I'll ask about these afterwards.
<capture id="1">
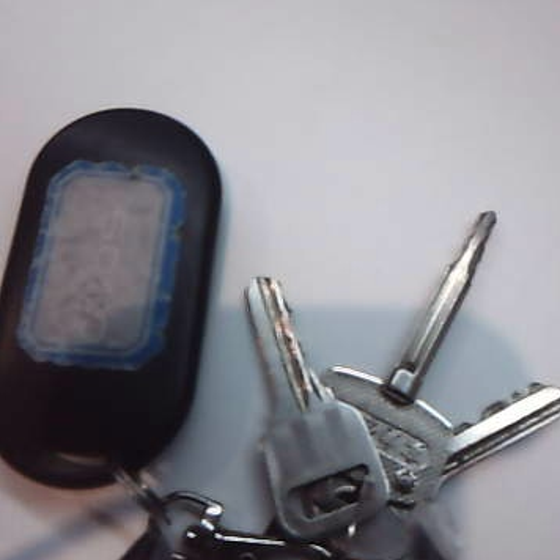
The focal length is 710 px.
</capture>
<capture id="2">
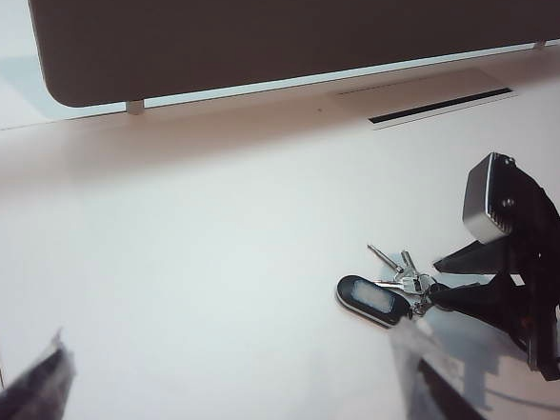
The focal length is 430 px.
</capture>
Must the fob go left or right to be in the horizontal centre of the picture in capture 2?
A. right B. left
B
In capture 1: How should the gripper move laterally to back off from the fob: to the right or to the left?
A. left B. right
B
